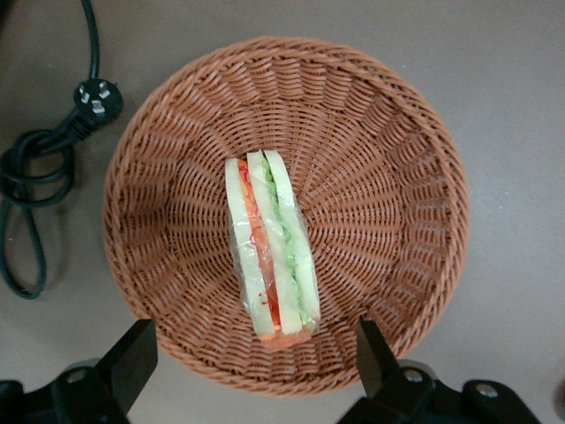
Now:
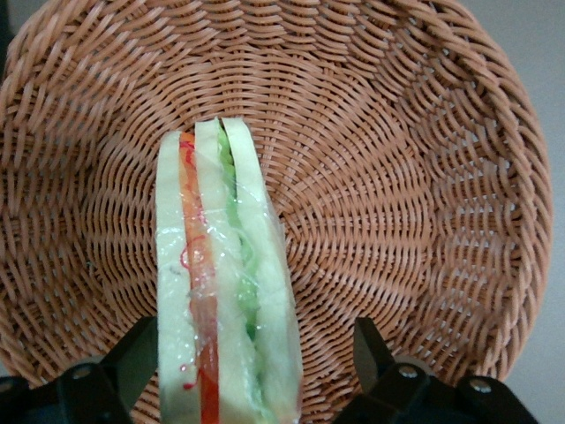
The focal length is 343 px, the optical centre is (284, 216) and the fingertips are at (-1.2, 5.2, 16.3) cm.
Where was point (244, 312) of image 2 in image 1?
[289, 267]
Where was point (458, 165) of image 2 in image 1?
[416, 178]
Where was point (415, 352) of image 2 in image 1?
[390, 300]
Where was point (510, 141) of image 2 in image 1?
[442, 167]
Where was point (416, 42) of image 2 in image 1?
[386, 105]
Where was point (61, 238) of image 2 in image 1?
[155, 229]
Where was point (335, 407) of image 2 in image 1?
[338, 338]
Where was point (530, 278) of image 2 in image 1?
[455, 249]
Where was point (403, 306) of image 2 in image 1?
[383, 271]
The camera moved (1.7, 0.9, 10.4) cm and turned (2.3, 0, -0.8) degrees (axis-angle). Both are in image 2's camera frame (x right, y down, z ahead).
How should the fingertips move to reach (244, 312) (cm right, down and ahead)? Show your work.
Match in image 1: (289, 267)
Lens distortion: small
With the camera's turn undone = (289, 267) rotated by (-2.3, 0, 0.8) degrees = (288, 281)
Parallax in x = 288 - 244 = 44 px
Pixels from centre = 288 - 284 = 4 px
Depth = (focal length * move right - pixels from centre * move ahead) / parallax = (343 * 1.7 - 4 * 10.4) / 44 = (583.1 - 41.6) / 44 = 541.5 / 44 = 12.3 cm
Right of the camera = (x - centre x) * depth / focal length = (244 - 284) * 12.3 / 343 = -1.4 cm
Down from the camera = (y - centre y) * depth / focal length = (312 - 216) * 12.3 / 343 = 3.4 cm
From the fingertips = (right, down, depth) - fingertips = (-1.4, 3.4, 12.3) - (-1.2, 5.2, 16.3) = (-0.2, -1.8, -4.0) cm
Between the fingers? no
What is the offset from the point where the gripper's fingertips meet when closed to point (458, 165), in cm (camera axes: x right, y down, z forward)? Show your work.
Match in image 1: (416, 178)
Lens distortion: small
With the camera's turn undone = (416, 178) rotated by (-2.3, 0, 0.8) degrees = (416, 194)
Parallax in x = 416 - 458 = -42 px
Pixels from centre = 416 - 284 = 132 px
Depth = (focal length * move right - pixels from centre * move ahead) / parallax = (343 * 1.7 - 132 * 10.4) / (-42) = (583.1 - 1372.8) / (-42) = -789.7 / (-42) = 18.8 cm
Right of the camera = (x - centre x) * depth / focal length = (458 - 284) * 18.8 / 343 = 9.5 cm
Down from the camera = (y - centre y) * depth / focal length = (165 - 216) * 18.8 / 343 = -2.8 cm
From the fingertips = (right, down, depth) - fingertips = (9.5, -2.8, 18.8) - (-1.2, 5.2, 16.3) = (10.7, -8.0, 2.5) cm
Between the fingers? no
